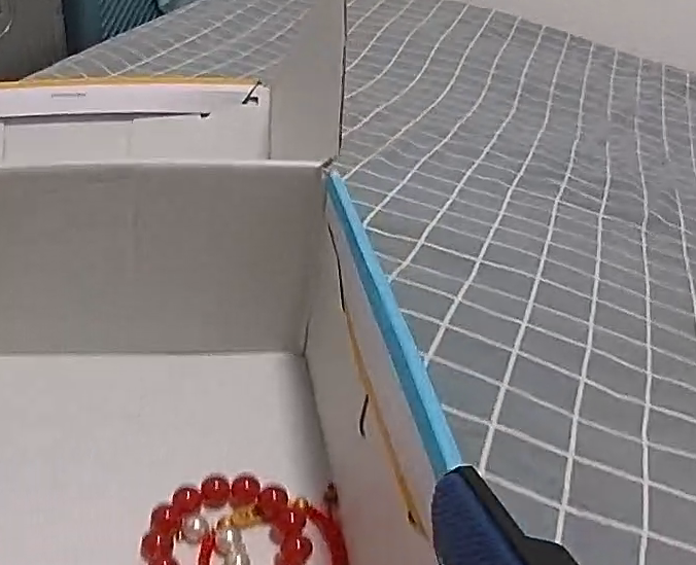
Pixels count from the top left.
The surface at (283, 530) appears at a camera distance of 26.2 cm.
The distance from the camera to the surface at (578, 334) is 44.0 cm.
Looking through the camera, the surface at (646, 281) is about 53.3 cm away.
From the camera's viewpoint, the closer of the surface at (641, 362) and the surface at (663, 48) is the surface at (641, 362).
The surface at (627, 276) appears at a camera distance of 53.3 cm.
